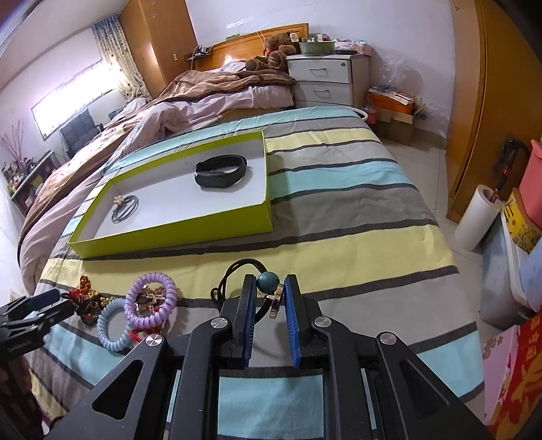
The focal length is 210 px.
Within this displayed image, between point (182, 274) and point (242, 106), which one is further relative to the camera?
point (242, 106)

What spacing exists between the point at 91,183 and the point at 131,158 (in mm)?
321

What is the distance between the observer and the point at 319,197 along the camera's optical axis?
0.20 m

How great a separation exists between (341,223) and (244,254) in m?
0.09

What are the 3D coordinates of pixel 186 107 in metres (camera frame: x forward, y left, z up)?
(0.843, 0.391, 0.528)

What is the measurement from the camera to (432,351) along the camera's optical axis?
88 mm

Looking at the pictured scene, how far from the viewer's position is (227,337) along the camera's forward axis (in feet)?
0.23

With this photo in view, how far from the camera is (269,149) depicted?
0.29 m

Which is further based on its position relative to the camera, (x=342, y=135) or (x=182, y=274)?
(x=342, y=135)

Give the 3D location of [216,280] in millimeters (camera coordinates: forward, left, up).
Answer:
(163, 44, -48)

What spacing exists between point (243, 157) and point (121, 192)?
0.778 feet

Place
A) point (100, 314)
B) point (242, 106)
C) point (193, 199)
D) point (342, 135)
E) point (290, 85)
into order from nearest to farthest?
point (100, 314), point (193, 199), point (342, 135), point (242, 106), point (290, 85)

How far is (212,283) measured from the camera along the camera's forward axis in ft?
0.53

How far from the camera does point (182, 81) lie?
1.64 metres

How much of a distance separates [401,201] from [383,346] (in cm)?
16.3

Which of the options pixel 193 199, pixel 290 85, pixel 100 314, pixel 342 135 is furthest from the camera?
pixel 290 85

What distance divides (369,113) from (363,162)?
1.14 metres

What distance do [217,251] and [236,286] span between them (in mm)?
42

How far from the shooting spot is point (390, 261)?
14.3cm

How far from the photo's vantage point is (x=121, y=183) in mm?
301

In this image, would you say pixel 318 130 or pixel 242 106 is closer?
pixel 318 130

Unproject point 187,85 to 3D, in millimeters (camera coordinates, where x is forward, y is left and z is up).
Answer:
(1577, 763, 1258)

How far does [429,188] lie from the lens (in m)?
0.87
